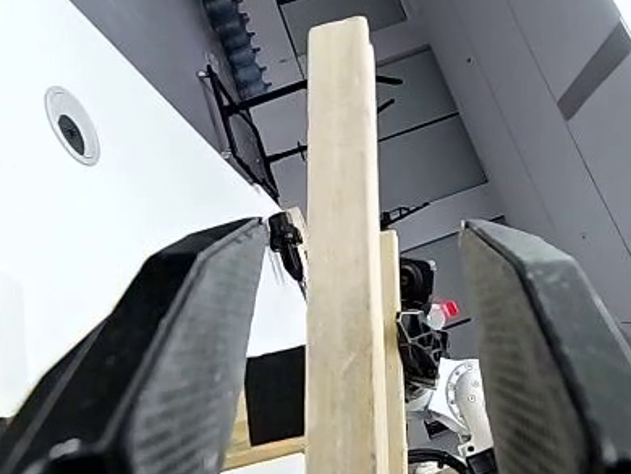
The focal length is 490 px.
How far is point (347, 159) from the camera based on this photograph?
10.9cm

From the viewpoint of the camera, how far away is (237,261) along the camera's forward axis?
0.093 metres

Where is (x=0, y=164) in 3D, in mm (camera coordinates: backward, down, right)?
(-291, -41, -171)

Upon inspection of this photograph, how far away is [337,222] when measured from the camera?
0.104 m

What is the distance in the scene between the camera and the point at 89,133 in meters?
0.403

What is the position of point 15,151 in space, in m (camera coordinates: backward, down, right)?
(-0.308, -0.051, -0.173)

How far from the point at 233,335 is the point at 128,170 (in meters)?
0.395

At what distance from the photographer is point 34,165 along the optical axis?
321mm

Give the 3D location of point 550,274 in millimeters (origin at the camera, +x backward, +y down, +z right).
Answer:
(-67, 5, 33)

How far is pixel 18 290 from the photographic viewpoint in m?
0.272

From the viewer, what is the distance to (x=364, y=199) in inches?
4.12

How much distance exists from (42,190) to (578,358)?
33.5 cm

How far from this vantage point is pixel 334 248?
0.334 feet

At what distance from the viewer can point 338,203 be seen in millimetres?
106

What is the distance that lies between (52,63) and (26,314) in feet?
0.685
